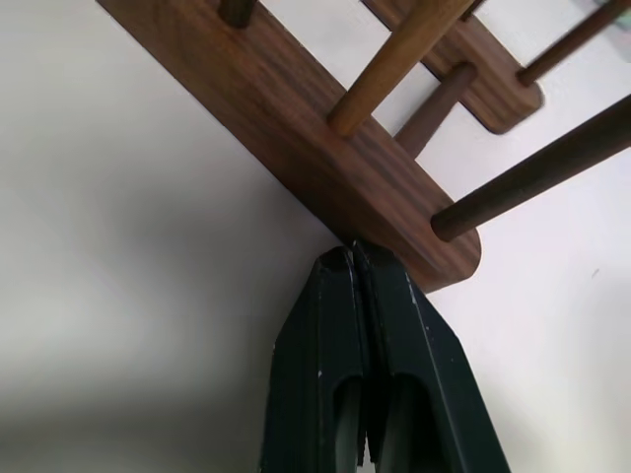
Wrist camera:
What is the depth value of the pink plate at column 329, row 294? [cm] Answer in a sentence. No pink plate in view, so I can't say.
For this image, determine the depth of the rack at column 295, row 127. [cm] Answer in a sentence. The camera is 9.3 centimeters from the rack at column 295, row 127.
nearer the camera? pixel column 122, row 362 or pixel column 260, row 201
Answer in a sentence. Pixel column 122, row 362 is closer.
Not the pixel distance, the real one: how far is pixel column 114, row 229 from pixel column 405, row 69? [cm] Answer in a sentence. I get 7.2 centimeters.
